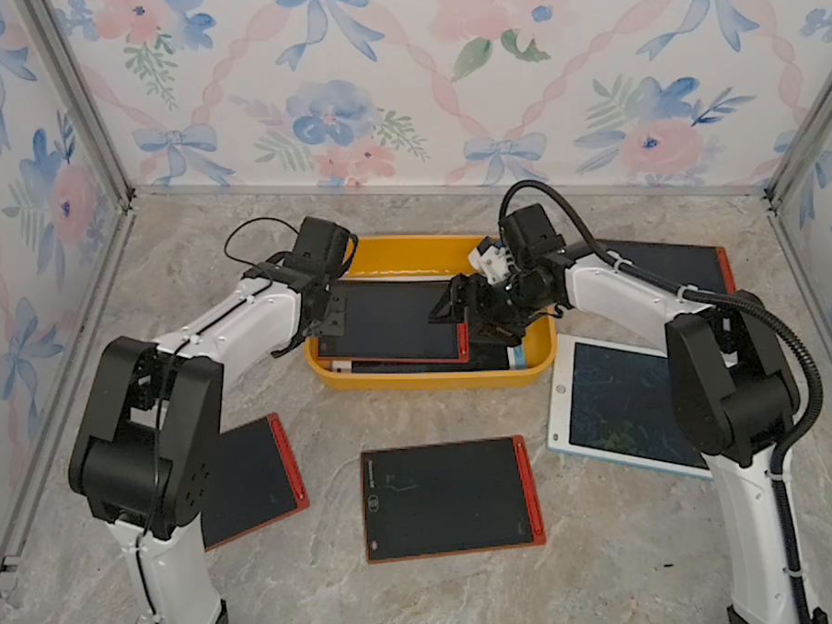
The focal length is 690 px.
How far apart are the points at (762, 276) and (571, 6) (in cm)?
53.3
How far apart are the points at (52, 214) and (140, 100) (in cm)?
22.9
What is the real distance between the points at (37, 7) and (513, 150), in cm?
75.6
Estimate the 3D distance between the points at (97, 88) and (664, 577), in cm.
107.3
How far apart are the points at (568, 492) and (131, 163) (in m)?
0.906
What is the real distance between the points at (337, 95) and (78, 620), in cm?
80.0
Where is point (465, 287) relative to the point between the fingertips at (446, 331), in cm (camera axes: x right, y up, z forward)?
2.2, 6.7, -6.1
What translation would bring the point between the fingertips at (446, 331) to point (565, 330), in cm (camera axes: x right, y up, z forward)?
18.3, -0.3, 4.2
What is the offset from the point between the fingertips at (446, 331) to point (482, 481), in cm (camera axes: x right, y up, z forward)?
4.1, -18.5, -10.7
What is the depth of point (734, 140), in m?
1.178
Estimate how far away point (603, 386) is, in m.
0.982
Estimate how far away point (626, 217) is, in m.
1.200
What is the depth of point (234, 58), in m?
1.064
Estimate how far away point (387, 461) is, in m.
0.922
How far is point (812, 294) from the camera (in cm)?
114.4
